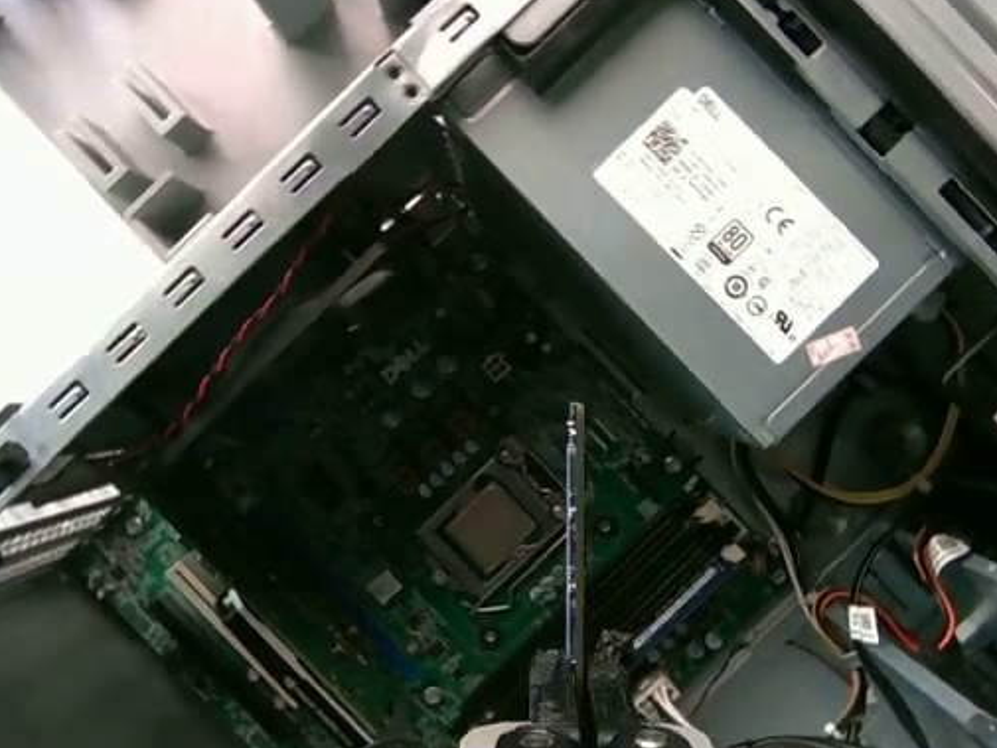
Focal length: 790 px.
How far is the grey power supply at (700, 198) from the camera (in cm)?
22.8
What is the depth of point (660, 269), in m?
0.227
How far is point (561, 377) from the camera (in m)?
0.369
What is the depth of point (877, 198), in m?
0.226
